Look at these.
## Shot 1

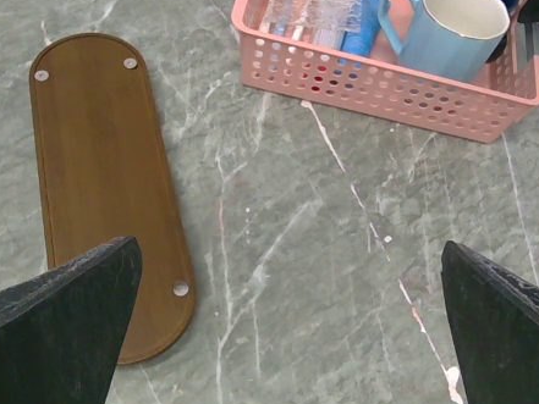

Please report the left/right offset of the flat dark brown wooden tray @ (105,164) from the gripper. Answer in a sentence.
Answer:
The side offset from the fingertips to the flat dark brown wooden tray @ (105,164) works out to 16 centimetres to the left.
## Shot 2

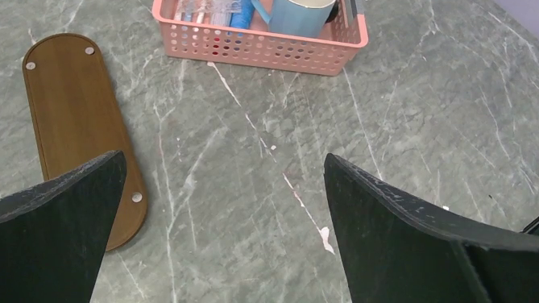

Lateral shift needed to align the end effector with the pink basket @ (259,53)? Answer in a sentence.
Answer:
For the fingers to line up with the pink basket @ (259,53), the hand should shift 4 centimetres to the right.
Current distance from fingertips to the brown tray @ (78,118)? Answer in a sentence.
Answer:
Measured from the fingertips, the brown tray @ (78,118) is 34 centimetres away.
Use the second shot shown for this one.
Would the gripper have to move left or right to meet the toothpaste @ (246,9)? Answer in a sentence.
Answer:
Relative to the gripper, the toothpaste @ (246,9) is on the right.
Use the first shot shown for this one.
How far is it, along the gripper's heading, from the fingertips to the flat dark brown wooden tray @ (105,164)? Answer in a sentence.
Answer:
The axial distance from the jaws to the flat dark brown wooden tray @ (105,164) is 21 centimetres.
